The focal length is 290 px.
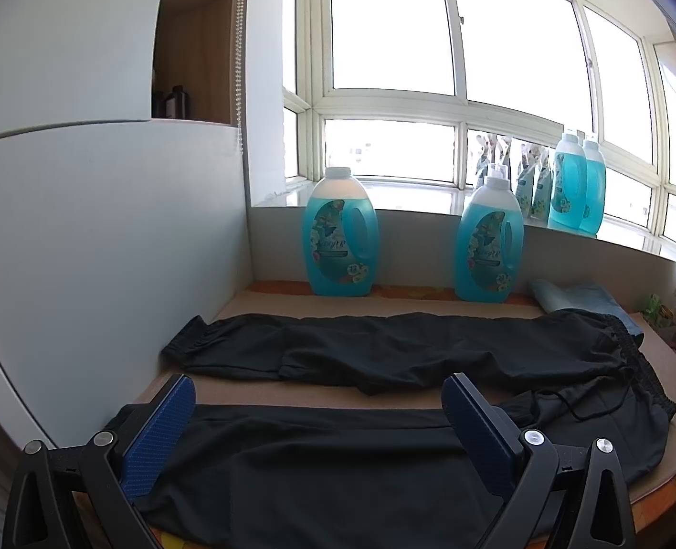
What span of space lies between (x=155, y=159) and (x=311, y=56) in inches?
46.74

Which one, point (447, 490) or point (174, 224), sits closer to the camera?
point (447, 490)

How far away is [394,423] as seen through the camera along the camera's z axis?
12.10 inches

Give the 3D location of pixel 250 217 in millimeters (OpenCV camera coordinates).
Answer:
(-215, -142, 699)

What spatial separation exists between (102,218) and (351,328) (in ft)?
1.407

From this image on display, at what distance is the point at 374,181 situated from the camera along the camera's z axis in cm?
135.5

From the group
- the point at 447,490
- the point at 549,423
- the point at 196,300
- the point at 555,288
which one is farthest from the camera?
the point at 555,288

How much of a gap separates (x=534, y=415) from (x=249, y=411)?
14.08 inches

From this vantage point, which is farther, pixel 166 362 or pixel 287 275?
pixel 287 275

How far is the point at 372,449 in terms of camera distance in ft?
0.885

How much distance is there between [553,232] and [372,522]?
0.741 meters

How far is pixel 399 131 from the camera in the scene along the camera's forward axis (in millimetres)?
1289

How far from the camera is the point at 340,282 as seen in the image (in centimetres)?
64.7

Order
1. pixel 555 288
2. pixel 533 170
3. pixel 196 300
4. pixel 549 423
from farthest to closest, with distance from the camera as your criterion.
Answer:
1. pixel 533 170
2. pixel 555 288
3. pixel 196 300
4. pixel 549 423

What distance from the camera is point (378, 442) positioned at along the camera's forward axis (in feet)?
0.910

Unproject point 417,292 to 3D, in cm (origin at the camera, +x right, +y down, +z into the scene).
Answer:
(18.8, 4.1, 68.3)

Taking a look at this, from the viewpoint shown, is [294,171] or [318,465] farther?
[294,171]

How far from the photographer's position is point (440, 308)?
60.4cm

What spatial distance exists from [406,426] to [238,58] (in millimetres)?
772

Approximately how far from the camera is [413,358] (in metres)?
0.429

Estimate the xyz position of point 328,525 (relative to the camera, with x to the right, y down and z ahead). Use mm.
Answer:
(-4, 225, 193)

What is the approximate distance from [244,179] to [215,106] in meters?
0.198

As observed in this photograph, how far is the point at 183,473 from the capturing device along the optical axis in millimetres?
223
